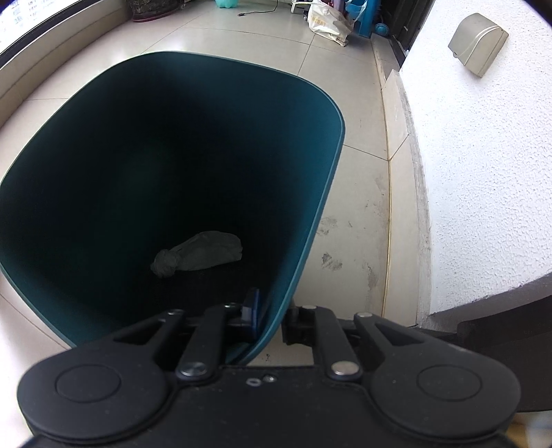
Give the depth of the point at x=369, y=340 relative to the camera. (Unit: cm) 7.1cm.
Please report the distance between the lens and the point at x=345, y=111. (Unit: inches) 24.5in.
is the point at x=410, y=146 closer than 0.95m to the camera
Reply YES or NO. YES.
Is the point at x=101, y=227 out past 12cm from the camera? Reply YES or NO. YES.
